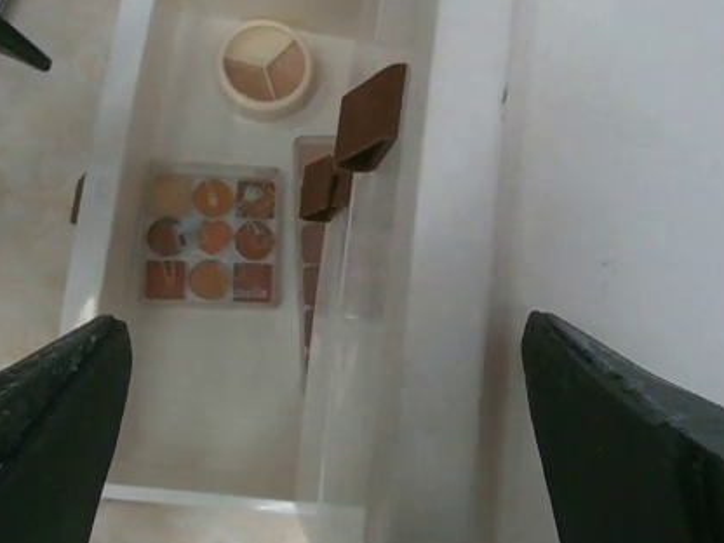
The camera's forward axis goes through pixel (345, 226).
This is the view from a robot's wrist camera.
In the camera's frame, with x right, y down, z forward, what is the (x, y, z) position of the small round compact in centimeters?
Answer:
(-4.1, -8.2, 38.3)
What is the 3D position of the palette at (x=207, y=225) relative to the camera, given as x, y, z in centimeters with axes x right, y down, z forward?
Answer:
(-6.8, 0.0, 37.2)
